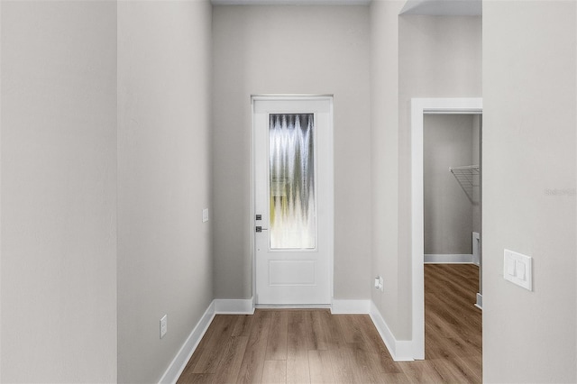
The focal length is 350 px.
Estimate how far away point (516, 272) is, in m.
1.183
